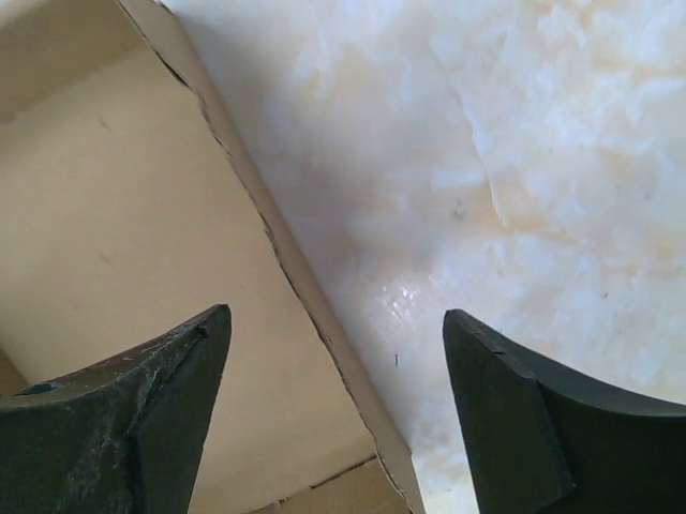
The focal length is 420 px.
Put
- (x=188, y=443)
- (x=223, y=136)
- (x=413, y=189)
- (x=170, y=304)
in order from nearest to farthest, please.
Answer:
(x=188, y=443)
(x=223, y=136)
(x=413, y=189)
(x=170, y=304)

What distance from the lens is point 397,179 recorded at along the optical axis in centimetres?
19.8

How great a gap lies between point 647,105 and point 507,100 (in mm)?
62

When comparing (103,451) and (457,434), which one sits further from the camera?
(457,434)

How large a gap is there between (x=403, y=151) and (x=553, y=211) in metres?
0.078

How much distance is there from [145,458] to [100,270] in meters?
0.162

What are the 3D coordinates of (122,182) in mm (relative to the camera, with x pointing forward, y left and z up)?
(203, 107, 38)

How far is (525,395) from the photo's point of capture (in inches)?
3.24

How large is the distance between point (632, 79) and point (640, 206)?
57 mm

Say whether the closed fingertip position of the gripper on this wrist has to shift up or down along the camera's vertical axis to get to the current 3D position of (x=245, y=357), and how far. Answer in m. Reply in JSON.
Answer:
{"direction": "down", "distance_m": 0.032}

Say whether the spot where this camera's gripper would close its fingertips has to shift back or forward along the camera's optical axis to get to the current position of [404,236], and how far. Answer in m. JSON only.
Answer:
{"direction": "forward", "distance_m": 0.057}

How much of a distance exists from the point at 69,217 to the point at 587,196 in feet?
0.832

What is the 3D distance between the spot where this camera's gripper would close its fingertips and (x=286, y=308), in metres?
0.074

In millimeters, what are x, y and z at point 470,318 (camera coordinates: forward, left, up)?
(128, -39, -18)

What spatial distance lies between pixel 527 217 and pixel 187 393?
0.552 ft

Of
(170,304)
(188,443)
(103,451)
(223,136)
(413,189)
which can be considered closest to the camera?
(103,451)

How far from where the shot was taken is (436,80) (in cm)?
18.5

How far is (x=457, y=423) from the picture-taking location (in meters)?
0.236

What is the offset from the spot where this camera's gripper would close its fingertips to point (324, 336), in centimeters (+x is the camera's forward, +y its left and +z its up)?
(4.8, 0.5, -1.6)

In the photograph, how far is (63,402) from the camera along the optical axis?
0.206ft

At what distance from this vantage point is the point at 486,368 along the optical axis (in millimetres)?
105

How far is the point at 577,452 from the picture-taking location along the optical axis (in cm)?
6.5

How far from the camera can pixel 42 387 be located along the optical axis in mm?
76

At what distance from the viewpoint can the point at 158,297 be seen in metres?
0.219

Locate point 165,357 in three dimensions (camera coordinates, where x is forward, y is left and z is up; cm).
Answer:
(9.5, 4.0, -2.2)

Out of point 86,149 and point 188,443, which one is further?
point 86,149

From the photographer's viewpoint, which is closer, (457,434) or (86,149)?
(86,149)
